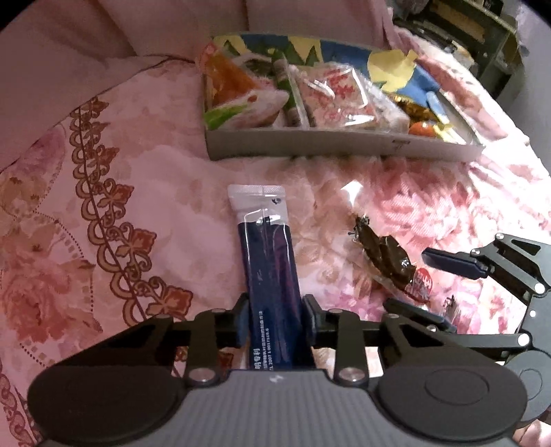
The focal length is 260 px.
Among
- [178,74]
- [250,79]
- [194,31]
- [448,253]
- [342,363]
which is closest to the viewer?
[342,363]

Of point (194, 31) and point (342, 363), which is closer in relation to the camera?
point (342, 363)

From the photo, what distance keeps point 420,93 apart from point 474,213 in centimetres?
22.4

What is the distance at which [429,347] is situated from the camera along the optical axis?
6.4cm

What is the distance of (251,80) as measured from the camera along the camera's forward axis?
0.199 metres

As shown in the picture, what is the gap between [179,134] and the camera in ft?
0.690

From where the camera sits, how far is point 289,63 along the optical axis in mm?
316

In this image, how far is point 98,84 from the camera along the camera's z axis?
0.228 m

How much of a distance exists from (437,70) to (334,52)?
23.5cm

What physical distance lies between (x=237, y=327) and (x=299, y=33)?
0.545m

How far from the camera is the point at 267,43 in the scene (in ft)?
1.011

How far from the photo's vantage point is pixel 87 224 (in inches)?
6.37

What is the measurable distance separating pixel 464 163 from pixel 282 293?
339mm

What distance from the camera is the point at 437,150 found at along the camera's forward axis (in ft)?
0.800

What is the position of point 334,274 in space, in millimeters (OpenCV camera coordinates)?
(42, 26, 182)

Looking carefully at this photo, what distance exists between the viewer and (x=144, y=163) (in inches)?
7.52

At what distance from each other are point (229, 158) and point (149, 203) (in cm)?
7.7

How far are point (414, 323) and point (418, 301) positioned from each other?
10.3 cm

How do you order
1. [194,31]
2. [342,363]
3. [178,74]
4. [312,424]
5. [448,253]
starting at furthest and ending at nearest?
[194,31] → [178,74] → [448,253] → [342,363] → [312,424]

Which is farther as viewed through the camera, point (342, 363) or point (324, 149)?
point (324, 149)

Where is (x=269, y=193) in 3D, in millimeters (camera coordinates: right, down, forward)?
(-6, -34, 186)

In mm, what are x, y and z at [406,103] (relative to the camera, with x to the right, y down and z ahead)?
(156, -164, 248)
